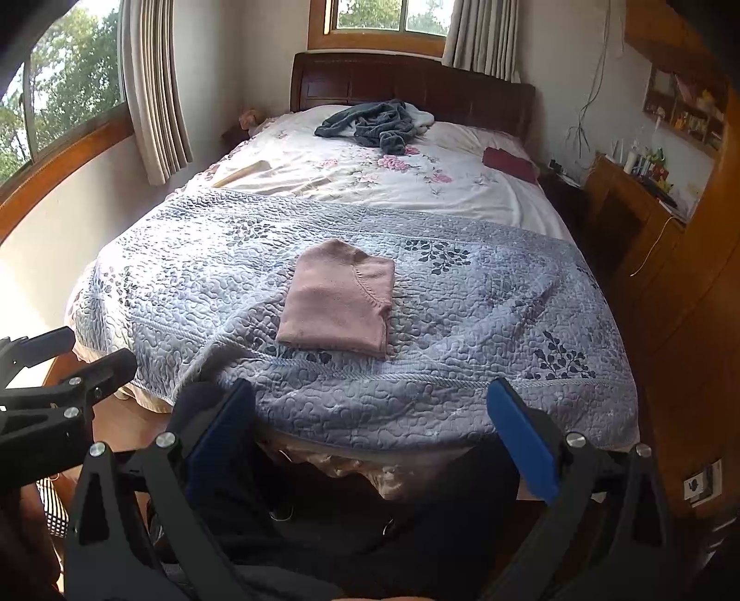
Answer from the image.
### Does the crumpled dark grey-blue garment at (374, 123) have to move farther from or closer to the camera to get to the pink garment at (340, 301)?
closer

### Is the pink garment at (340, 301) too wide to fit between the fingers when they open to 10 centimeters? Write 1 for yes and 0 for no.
1

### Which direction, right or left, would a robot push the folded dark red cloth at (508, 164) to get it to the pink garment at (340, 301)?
left

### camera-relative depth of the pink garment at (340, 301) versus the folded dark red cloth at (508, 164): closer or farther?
closer

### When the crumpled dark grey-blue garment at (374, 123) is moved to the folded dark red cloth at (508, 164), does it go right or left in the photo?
right

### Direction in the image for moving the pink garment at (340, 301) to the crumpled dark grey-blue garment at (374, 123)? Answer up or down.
up

